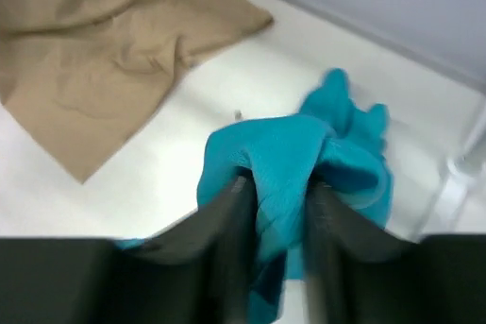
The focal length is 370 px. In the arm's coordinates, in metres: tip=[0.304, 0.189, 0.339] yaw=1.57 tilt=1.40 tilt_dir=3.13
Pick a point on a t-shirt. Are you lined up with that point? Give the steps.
T-shirt: at (290, 151)
Where the gripper would land, going straight down: (277, 178)
Gap right in the image ≈ 0.005 m
Gap up in the image ≈ 0.002 m
Image right, in the arm's axes = (cos(yaw), sin(yaw)) = (cos(1.57), sin(1.57)) = (0.001, 1.000)
Image up, in the arm's axes = (-sin(yaw), cos(yaw)) = (-1.000, 0.001)
Move = gap right * image right + gap up * image up = 0.005 * (0.001, 1.000) + 0.002 * (-1.000, 0.001) = (-0.002, 0.005) m
Goal = tip + move = (0.304, 0.189) + (-0.002, 0.005) = (0.302, 0.194) m
Length of the move = sqrt((-0.002)^2 + 0.005^2) = 0.005 m
Lined up (within 0.02 m)? 0.005 < 0.02, so yes
